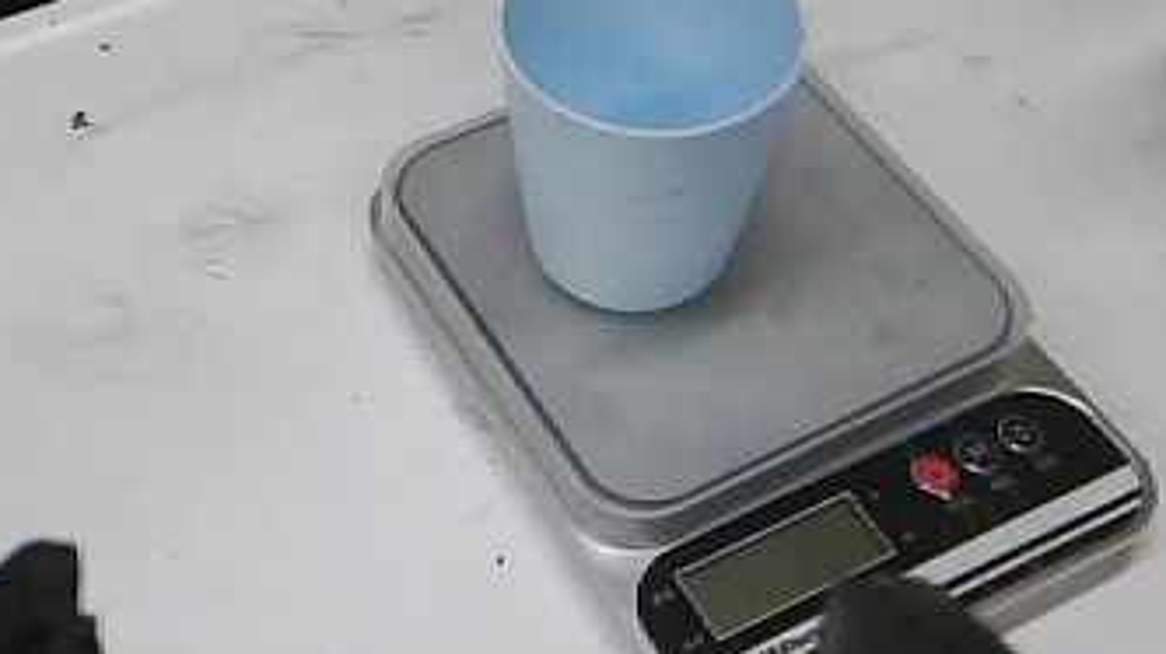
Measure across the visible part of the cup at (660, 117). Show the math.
Real size ≈ 6.5 cm
Opposite edges: (509, 117), (782, 117)
Size in the image = 782 - 509 = 273 px
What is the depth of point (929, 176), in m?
0.549
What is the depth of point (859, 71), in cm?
57.9
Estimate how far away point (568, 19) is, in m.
0.439
